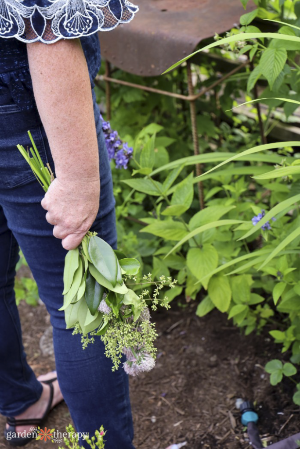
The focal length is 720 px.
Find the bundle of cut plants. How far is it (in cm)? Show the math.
Location: (107, 293)
Edge pixels: (30, 133), (148, 370)
Size in pixels = √((148 - 30)² + (370 - 133)²) = 265 px
Actual size ≈ 38.5 cm
Distance from the camera = focal length · actual size / size in pixels = 720 · 38.5 / 265 = 104.6 cm
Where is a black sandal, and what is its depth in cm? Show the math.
Location: (28, 422)
Edge pixels: (10, 444), (56, 378)
Size in pixels = √((56 - 10)² + (444 - 378)²) = 80 px
Actual size ≈ 15.4 cm
Distance from the camera = focal length · actual size / size in pixels = 720 · 15.4 / 80 = 138.6 cm
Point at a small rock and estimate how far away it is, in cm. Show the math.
Location: (47, 342)
Edge pixels: (47, 355), (49, 326)
Size in pixels = √((49 - 47)² + (355 - 326)²) = 29 px
Actual size ≈ 6.7 cm
Distance from the camera = focal length · actual size / size in pixels = 720 · 6.7 / 29 = 166.3 cm
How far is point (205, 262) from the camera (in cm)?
132.5
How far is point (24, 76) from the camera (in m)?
0.997
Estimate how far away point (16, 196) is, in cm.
107.1
